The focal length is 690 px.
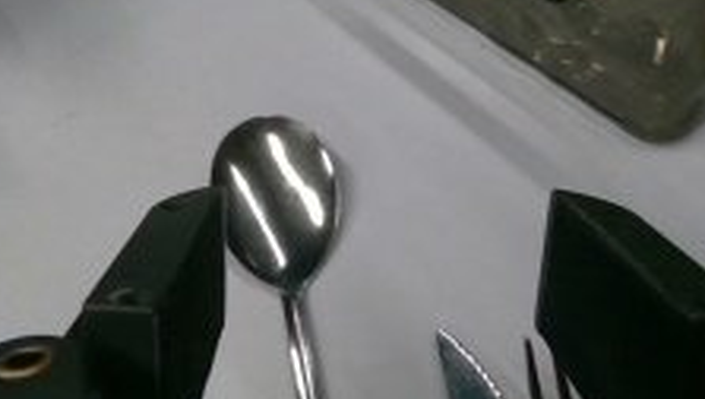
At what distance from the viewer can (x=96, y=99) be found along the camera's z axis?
0.805 feet

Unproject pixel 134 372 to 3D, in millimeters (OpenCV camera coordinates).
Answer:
(-21, 17, 65)

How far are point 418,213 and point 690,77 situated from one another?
3.05 inches

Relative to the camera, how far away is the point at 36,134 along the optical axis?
0.784ft

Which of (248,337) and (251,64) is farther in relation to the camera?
(251,64)

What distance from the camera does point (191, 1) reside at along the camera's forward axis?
0.27 m

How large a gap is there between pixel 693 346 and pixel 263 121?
0.482 feet

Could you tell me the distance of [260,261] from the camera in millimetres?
186

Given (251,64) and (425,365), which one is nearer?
(425,365)

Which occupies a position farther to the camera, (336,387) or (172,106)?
(172,106)

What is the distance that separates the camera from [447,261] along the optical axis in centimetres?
18.4

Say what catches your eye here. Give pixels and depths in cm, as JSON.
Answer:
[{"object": "spoon", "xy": [279, 194], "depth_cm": 19.1}]

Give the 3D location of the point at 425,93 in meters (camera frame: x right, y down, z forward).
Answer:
(0.023, -0.034, 0.222)

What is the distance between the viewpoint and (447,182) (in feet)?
0.66

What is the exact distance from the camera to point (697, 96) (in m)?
0.18

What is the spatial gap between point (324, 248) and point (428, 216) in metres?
0.03

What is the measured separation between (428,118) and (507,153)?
2.8 centimetres

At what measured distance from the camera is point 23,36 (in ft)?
0.91
